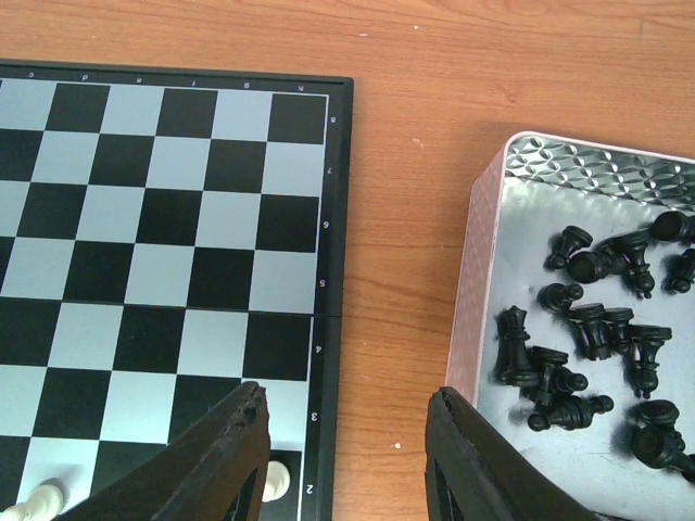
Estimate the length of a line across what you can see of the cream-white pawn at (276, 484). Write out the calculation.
True size ≈ 1.6 cm
Edge pixels: (274, 499), (281, 463)
Size in pixels = √((281 - 274)² + (499 - 463)²) = 37 px
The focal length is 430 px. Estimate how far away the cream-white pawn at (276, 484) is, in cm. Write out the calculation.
Distance from the camera = focal length × true size / size in pixels = 430 × 1.6 / 37 = 18.6 cm
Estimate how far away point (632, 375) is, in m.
0.224
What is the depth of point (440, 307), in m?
0.233
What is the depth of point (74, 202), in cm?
22.7
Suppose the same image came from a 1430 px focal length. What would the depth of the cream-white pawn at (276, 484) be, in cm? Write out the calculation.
Distance from the camera = focal length × true size / size in pixels = 1430 × 1.6 / 37 = 61.8 cm
